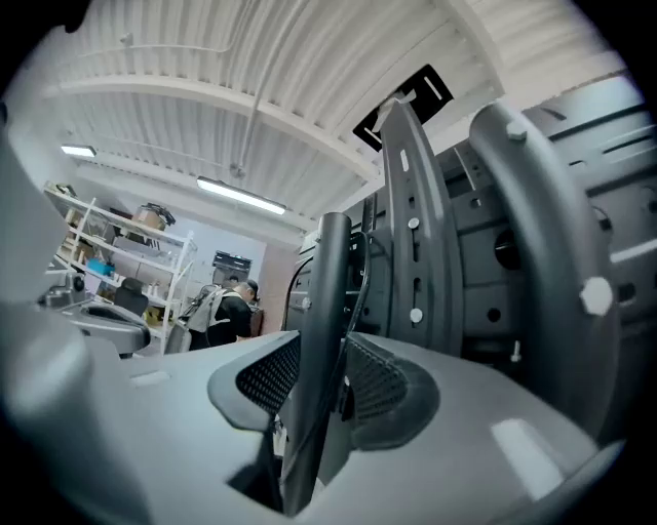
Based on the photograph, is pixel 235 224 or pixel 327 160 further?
pixel 235 224

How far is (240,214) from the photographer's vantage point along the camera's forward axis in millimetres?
2411

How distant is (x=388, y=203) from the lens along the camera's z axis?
0.177 metres

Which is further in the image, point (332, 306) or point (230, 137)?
point (230, 137)

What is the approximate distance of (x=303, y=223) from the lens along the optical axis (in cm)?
259.5

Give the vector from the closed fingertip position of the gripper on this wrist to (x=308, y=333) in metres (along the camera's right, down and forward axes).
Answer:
(-0.014, 0.033, 0.056)

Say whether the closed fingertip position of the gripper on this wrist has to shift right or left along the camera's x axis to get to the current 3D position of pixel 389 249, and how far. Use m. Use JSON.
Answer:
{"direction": "right", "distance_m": 0.073}

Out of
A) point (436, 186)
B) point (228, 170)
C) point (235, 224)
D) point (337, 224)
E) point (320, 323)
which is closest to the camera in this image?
point (436, 186)

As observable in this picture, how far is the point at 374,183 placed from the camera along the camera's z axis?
1.434 m

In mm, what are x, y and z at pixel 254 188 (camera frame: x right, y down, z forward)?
(-1052, -993, 2007)

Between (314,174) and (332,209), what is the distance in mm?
709

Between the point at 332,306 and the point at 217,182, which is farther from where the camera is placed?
the point at 217,182

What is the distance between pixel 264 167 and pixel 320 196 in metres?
0.831

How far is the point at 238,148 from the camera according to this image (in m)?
1.375

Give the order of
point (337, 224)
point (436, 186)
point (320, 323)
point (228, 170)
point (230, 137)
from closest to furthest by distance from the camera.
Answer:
point (436, 186) < point (320, 323) < point (337, 224) < point (230, 137) < point (228, 170)

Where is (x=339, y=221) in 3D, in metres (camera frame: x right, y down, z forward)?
(0.016, -0.047, 0.205)

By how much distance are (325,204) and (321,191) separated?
0.915 feet

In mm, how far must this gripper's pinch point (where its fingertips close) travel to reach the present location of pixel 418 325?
80

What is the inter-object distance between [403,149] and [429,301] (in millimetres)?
189

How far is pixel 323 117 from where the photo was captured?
1068 mm

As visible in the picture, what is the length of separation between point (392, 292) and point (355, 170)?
1.535 m

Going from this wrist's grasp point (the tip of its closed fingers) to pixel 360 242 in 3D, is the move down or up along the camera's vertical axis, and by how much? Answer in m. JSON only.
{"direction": "up", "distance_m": 0.072}

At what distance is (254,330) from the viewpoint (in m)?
3.572

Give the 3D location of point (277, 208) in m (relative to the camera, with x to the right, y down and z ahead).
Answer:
(-0.589, -0.577, 1.755)

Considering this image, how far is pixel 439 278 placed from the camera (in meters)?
0.105

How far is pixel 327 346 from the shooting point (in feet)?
0.515

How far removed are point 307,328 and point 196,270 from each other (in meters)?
3.593
